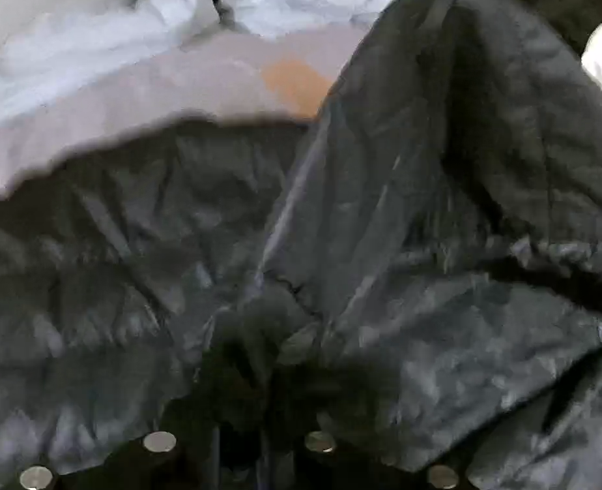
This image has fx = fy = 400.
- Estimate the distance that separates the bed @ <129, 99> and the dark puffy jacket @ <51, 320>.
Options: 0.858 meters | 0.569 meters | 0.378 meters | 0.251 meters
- 0.251 meters
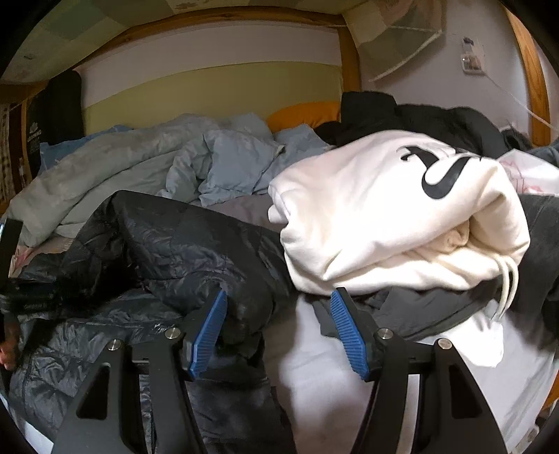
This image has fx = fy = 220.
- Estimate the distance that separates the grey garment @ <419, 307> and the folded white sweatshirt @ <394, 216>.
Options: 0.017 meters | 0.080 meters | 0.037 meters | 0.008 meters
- 0.080 meters
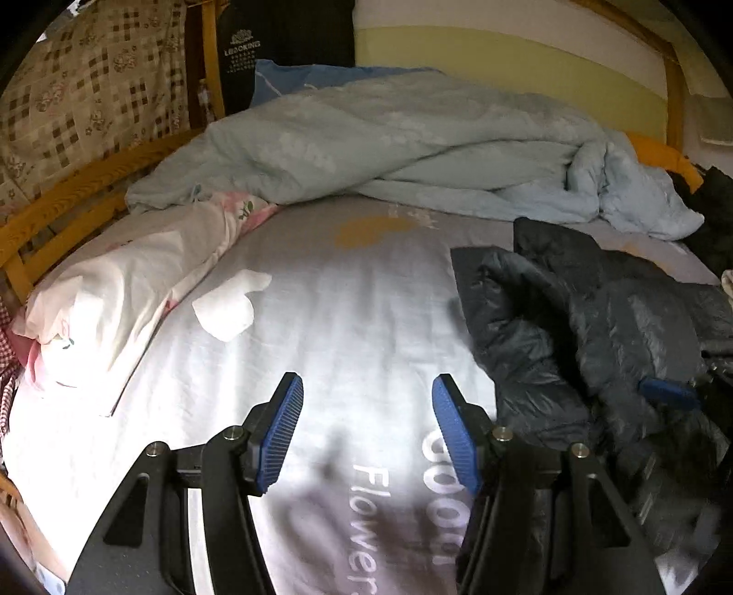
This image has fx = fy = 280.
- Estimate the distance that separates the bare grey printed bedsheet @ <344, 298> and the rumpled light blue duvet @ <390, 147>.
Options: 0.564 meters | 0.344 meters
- 0.344 meters
